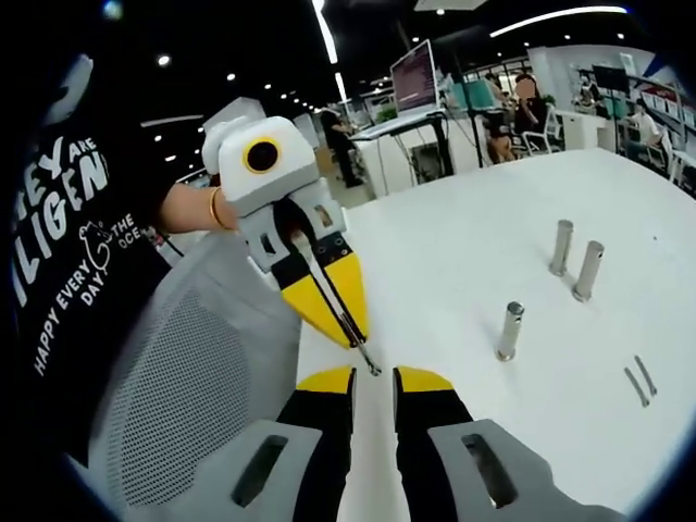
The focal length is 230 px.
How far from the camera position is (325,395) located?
0.262 ft

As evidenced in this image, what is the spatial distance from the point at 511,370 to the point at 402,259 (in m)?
0.214

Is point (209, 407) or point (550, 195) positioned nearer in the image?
point (209, 407)

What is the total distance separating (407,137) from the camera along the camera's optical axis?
1770 mm

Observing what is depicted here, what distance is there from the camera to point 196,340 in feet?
0.662

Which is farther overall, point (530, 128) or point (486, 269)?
point (530, 128)

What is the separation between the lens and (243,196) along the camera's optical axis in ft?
0.481

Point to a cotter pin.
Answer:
(368, 357)

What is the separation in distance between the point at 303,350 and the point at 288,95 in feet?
17.919

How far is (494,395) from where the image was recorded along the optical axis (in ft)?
0.460

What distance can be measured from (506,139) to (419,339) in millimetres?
2175

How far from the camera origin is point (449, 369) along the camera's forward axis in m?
0.176

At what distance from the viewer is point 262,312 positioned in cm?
30.5

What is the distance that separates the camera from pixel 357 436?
0.151 metres

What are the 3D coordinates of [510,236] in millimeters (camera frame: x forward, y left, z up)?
(282, -213, 42)

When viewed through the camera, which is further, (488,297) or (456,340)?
(488,297)

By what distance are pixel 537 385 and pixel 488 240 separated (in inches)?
8.50

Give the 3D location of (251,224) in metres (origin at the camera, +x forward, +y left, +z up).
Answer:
(0.158, 0.084, 0.031)
